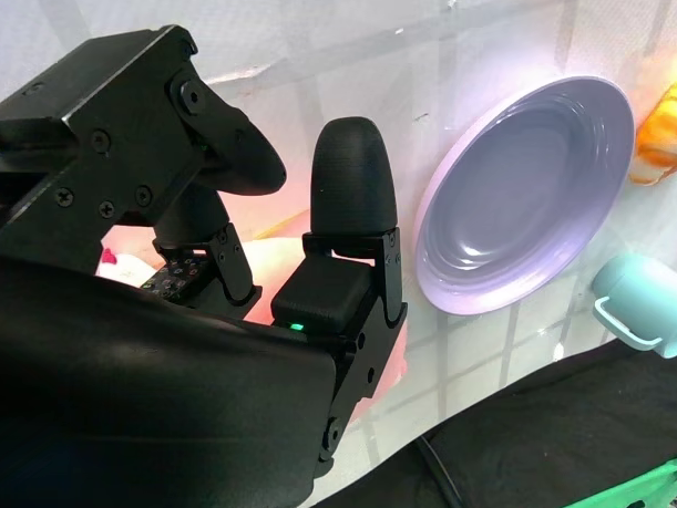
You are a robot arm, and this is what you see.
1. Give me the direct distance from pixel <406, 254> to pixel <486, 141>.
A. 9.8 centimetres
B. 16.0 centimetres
A
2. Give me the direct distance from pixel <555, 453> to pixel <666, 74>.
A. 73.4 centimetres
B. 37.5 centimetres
A
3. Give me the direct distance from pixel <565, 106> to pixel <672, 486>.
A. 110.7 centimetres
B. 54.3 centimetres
A
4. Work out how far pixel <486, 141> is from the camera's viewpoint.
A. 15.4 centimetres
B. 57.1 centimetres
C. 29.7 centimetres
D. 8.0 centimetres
C
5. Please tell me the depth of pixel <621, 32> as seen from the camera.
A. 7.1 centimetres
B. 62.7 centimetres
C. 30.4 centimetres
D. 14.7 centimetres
C
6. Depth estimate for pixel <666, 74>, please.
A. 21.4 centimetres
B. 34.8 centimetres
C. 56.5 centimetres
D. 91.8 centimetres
B
